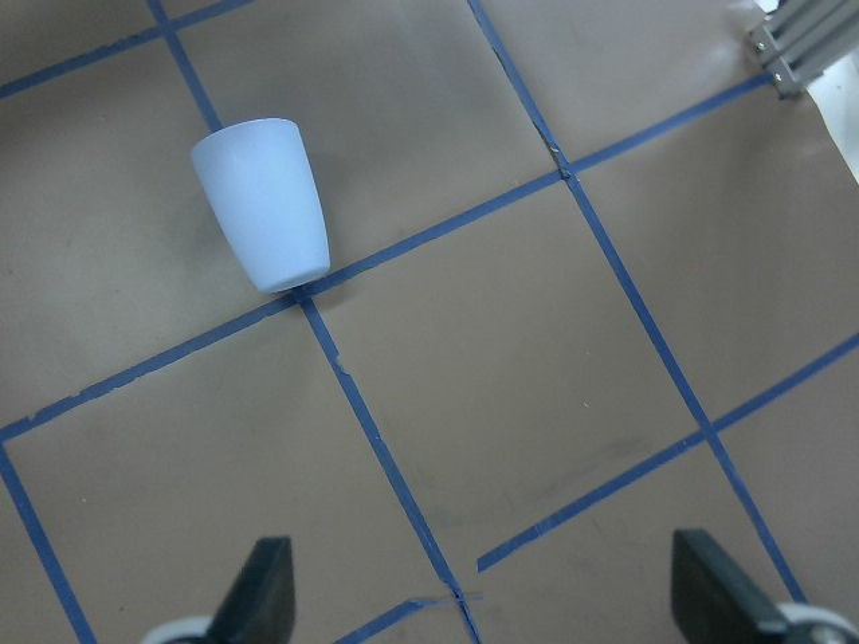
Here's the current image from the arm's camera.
Tell me the sideways distance I'd have to cover to line up with the cup near (251,167).
(A) left: 13.4cm
(B) right: 13.4cm
=> (A)
Given the wrist camera frame, should the end effector be moved up or down to point directly at the cup near (251,167)?
(A) down
(B) up
=> (B)
What's the along-axis gap between the gripper tips and the cup near (251,167)?
(A) 55.4cm
(B) 26.7cm
(C) 115.0cm
=> (B)
